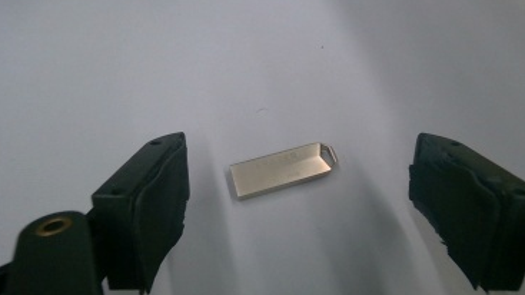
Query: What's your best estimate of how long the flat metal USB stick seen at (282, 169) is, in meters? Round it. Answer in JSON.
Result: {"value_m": 0.04}
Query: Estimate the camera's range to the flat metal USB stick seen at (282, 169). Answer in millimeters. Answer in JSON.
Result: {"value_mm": 114}
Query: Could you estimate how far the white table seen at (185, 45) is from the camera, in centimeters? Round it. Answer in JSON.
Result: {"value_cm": 14}
